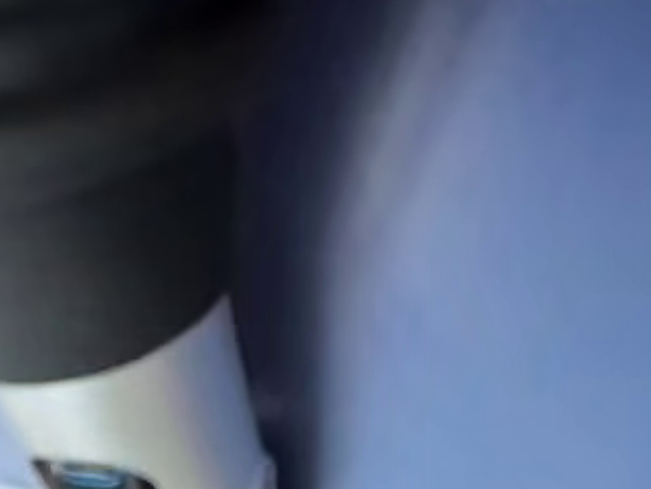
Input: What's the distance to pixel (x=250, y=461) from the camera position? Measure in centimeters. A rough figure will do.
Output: 10 centimeters
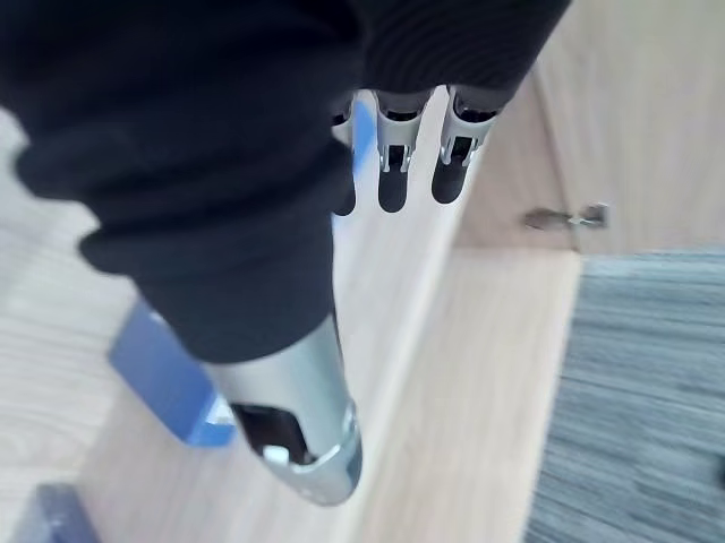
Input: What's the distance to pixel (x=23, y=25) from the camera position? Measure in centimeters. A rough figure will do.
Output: 3 centimeters
